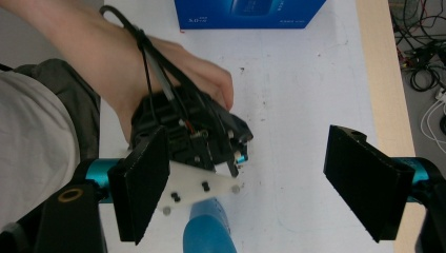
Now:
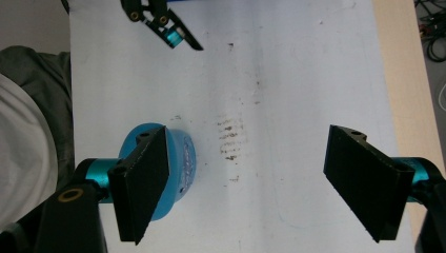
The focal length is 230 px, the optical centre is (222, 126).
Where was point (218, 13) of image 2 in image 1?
[232, 41]
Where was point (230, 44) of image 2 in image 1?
[242, 68]
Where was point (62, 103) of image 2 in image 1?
[88, 111]
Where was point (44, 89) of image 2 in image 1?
[74, 97]
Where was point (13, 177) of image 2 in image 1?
[45, 174]
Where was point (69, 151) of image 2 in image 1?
[91, 155]
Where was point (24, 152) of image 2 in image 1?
[55, 152]
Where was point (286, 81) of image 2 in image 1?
[288, 103]
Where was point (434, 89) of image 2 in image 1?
[418, 115]
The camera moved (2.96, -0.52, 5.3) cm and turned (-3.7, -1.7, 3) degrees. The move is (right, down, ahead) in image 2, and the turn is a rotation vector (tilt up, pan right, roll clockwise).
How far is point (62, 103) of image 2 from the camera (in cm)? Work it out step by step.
In image 1: (88, 111)
Lens distortion: small
With the camera's turn undone = (88, 111) rotated by (3.7, 1.7, -3) degrees = (95, 103)
Shift in x = 95 - 62 = 33 px
Pixels from centre = 95 - 222 = -127 px
Depth = (focal length · move right - pixels from centre · move ahead) / shift = (230 · 2.96 - (-127) · 5.3) / 33 = (680.8 - (-673.1)) / 33 = 1353.9 / 33 = 41.0 cm
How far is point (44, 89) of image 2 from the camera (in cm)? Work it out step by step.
In image 1: (74, 97)
Lens distortion: small
With the camera's turn undone = (74, 97) rotated by (3.7, 1.7, -3) degrees = (81, 90)
Shift in x = 81 - 44 = 37 px
Pixels from centre = 81 - 222 = -141 px
Depth = (focal length · move right - pixels from centre · move ahead) / shift = (230 · 2.96 - (-141) · 5.3) / 37 = (680.8 - (-747.3)) / 37 = 1428.1 / 37 = 38.6 cm
